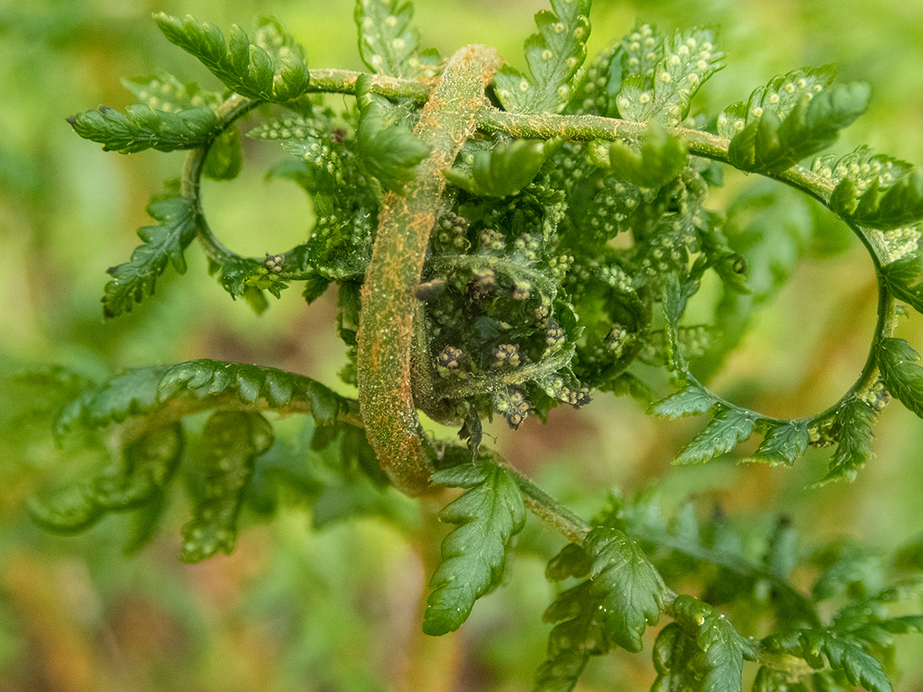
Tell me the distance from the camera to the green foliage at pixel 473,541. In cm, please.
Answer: 11.2 centimetres
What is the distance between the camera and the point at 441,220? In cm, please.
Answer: 11.0 centimetres
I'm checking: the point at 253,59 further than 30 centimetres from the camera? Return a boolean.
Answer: false
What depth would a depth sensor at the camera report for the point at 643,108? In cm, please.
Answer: 11.3 centimetres
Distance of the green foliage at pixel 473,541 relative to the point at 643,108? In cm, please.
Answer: 4.5 centimetres
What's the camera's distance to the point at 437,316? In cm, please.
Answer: 11.3 centimetres
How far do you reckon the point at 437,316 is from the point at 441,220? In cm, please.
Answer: 1.0 centimetres
